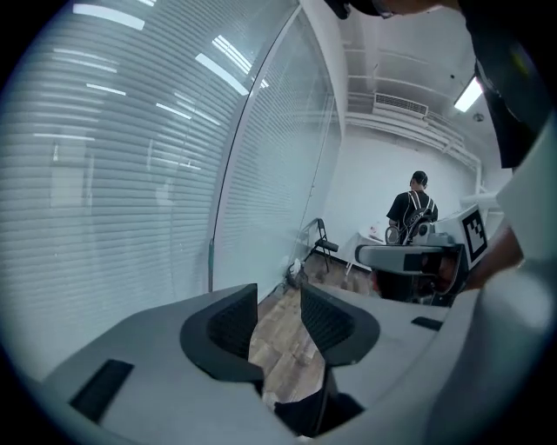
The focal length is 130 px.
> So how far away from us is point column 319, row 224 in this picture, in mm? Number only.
2098
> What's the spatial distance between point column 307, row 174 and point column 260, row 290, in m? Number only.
1.134
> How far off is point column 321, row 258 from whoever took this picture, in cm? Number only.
244.9
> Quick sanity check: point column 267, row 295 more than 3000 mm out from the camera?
no
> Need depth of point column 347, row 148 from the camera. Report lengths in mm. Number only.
2053
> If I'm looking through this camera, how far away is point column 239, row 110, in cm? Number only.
39.0
